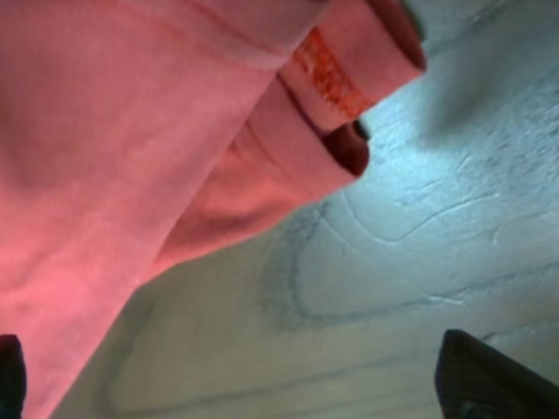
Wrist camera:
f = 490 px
Is the separation between the cloth located at 67,112 and the tool tip below 2.9cm? Answer yes or no. -> No
